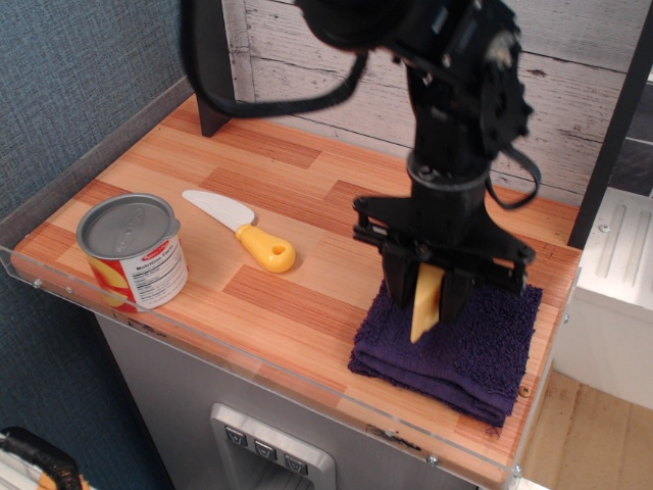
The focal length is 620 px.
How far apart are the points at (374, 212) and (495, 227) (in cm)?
6.6
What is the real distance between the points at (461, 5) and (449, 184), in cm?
9.2
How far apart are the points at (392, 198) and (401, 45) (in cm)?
14.6
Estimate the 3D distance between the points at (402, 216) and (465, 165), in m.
0.062
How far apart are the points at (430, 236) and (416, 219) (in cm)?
1.2
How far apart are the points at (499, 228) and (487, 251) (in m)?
0.020
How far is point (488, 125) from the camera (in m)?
0.270
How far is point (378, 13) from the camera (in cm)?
18.5
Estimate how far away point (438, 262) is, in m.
0.352
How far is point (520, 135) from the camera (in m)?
0.301
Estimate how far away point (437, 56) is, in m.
0.228
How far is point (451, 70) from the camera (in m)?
0.234
